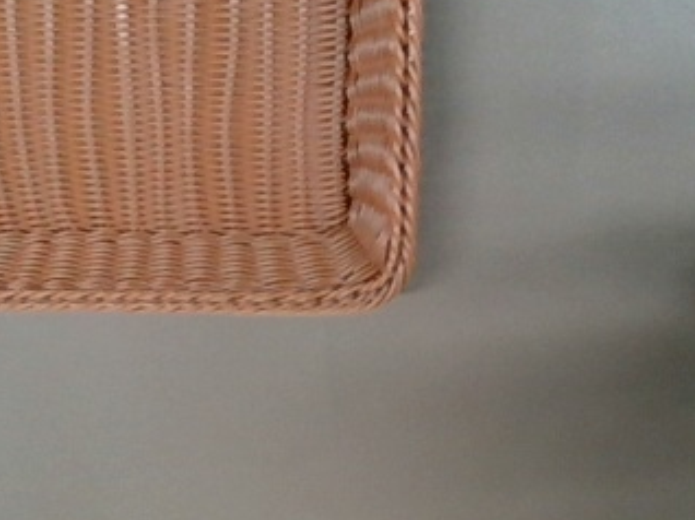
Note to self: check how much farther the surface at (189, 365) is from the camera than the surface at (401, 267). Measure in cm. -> About 7.5 cm.
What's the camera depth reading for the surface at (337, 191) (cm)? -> About 53.8 cm.
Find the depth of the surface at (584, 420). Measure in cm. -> About 58.4 cm.
